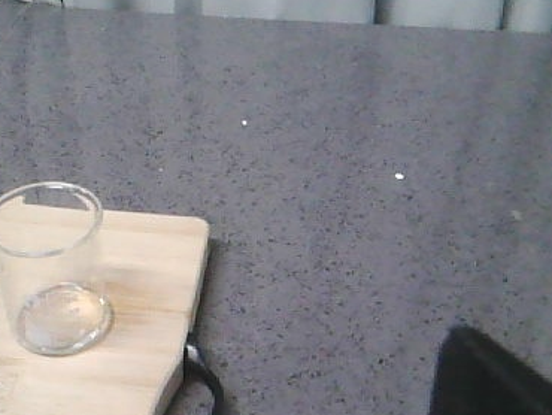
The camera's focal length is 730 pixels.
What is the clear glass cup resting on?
The clear cup is on top of the light wooden board.
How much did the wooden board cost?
Can't tell from the photo.
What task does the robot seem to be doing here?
No clear action is visible, but it may be about to pick up or place the clear cup on the left.
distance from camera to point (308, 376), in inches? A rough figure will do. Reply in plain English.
I'd say 13 inches.
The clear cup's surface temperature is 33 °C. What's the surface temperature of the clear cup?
The clear cup's surface is at 33 °C.
